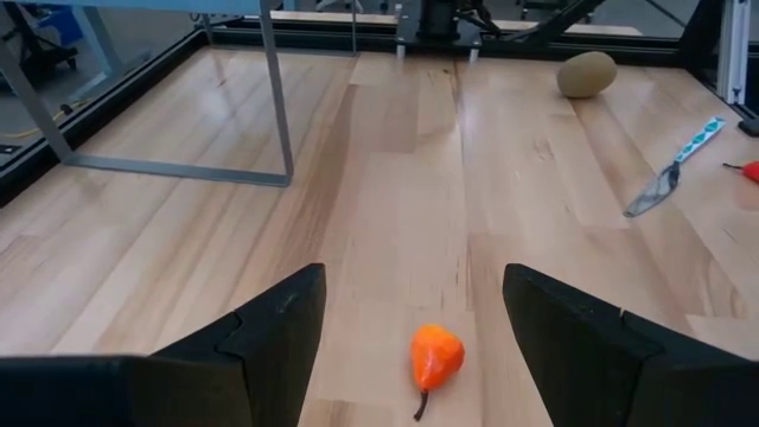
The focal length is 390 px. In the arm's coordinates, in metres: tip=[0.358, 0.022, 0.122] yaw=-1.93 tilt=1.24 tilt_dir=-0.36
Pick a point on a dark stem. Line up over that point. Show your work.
Dark stem: at (425, 393)
Going straight down, the gripper lands: below the image
Offset right in the image: about 0.014 m
Offset up in the image: about 0.030 m
Image right, in the arm's axes = (cos(yaw), sin(yaw)) = (cos(-1.93), sin(-1.93)) = (-0.352, -0.936)
Image up, in the arm's axes = (-sin(yaw), cos(yaw)) = (0.936, -0.352)
Move = offset right * image right + offset up * image up = 0.014 * (-0.352, -0.936) + 0.030 * (0.936, -0.352) = (0.023, -0.024) m
Goal = tip + move = (0.358, 0.022) + (0.023, -0.024) = (0.381, -0.002) m
Distance to move = sqrt(0.023^2 + (-0.024)^2) = 0.033 m
Lined up before moving (within 0.02 m)? 0.033 >= 0.02, so no
